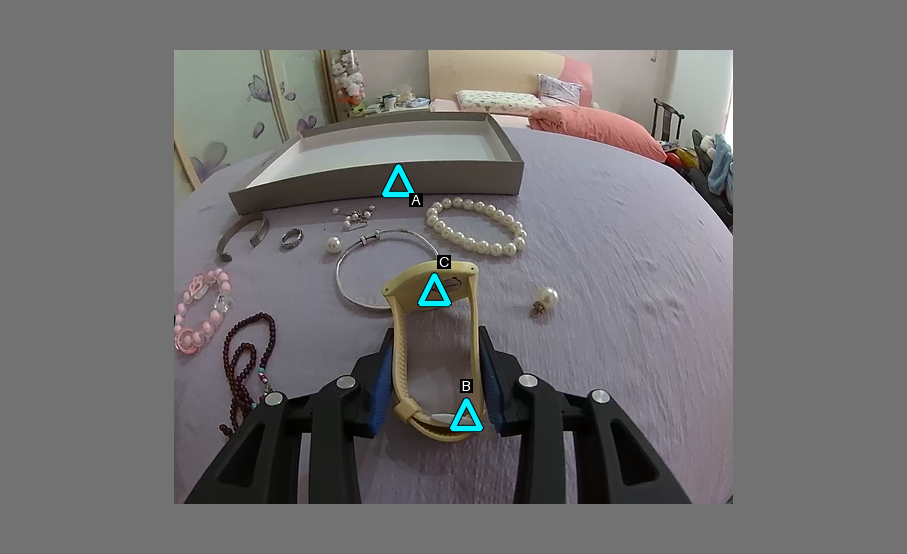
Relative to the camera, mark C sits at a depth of 0.12 meters.
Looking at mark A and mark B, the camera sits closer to mark B.
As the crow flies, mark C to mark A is 0.13 meters.
